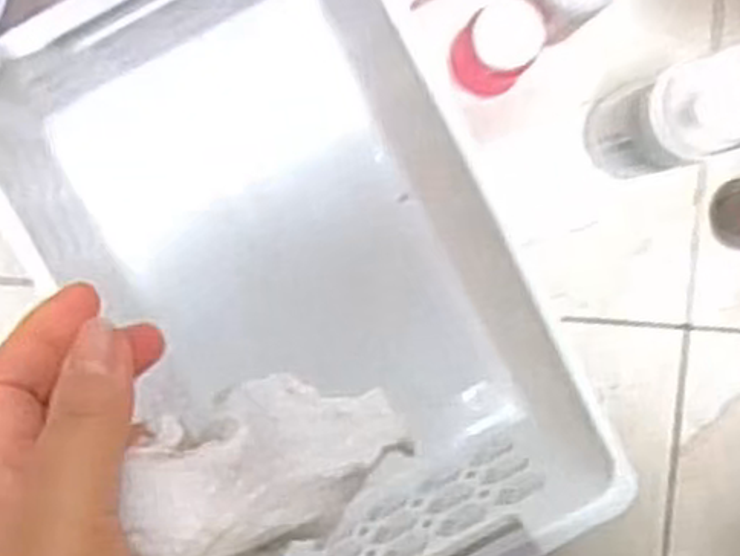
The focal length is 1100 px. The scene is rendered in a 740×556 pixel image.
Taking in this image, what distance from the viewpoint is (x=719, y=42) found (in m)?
0.627

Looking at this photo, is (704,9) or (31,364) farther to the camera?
(704,9)

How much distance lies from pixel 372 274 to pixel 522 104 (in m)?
0.125

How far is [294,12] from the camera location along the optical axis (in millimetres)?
587

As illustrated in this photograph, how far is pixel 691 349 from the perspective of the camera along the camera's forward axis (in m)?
0.627

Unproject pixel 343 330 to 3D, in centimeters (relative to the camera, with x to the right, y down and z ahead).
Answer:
(-1.5, 3.0, 61.6)

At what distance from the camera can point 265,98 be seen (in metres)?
0.595

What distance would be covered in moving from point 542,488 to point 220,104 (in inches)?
10.25

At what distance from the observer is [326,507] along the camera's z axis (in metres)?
0.296

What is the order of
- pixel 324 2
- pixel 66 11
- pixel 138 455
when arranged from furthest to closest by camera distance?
pixel 324 2, pixel 66 11, pixel 138 455

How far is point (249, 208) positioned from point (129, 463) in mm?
335

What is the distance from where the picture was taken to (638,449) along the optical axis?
62.5cm

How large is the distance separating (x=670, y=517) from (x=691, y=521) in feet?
0.042

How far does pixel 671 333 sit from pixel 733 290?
4.2 centimetres

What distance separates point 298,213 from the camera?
60.9 centimetres

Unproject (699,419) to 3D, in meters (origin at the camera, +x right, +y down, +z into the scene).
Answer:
(0.188, 0.081, 0.629)

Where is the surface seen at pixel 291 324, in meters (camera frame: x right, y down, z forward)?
(-0.044, 0.026, 0.614)

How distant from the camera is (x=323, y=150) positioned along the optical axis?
605 millimetres

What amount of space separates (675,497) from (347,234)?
0.240 meters

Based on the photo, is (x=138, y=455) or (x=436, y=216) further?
(x=436, y=216)

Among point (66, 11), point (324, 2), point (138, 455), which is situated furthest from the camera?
point (324, 2)

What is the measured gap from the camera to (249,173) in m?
0.603

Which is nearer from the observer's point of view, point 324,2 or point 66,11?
point 66,11
